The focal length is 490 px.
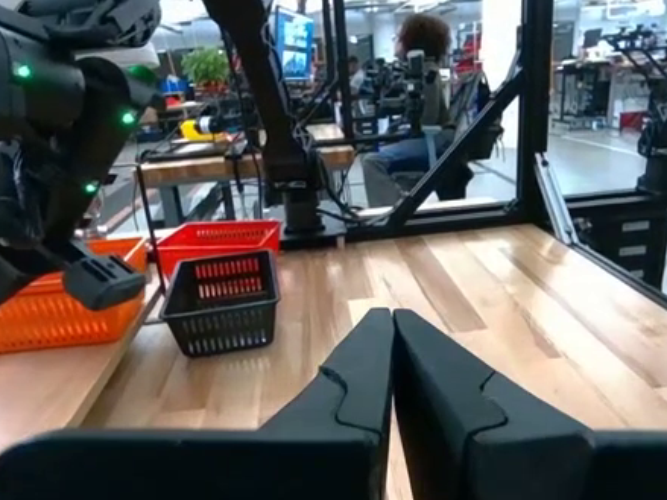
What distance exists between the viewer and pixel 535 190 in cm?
77.0

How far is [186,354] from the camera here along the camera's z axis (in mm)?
496

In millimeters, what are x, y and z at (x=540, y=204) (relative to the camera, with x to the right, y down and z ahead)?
(331, -73, 771)

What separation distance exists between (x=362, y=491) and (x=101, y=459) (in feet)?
0.059

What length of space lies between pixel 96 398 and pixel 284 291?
0.819ft

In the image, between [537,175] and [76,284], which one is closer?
[76,284]

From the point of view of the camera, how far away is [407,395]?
0.083 metres

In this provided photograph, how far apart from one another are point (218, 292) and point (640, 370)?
0.450 meters

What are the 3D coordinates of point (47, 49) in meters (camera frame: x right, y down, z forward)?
(-0.168, -0.119, 0.295)

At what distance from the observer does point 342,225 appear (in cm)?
77.4

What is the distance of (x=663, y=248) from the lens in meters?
0.804

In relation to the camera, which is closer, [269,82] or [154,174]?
[269,82]

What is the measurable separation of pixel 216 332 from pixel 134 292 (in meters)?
0.112

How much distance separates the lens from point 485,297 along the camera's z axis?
56.0 cm

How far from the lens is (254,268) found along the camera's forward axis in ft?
2.006

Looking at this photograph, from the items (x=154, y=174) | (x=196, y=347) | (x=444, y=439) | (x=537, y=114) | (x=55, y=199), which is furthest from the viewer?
(x=154, y=174)

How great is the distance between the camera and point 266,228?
71.7 centimetres

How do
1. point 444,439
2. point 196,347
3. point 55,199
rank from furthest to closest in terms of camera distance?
point 196,347, point 55,199, point 444,439

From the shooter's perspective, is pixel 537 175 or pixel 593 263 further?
pixel 537 175

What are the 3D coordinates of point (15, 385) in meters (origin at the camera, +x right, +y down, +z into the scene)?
(-0.274, 0.117, 0.433)

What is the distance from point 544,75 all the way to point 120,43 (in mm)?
618

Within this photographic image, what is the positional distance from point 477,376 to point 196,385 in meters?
0.419

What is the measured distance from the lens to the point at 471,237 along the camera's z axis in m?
0.750
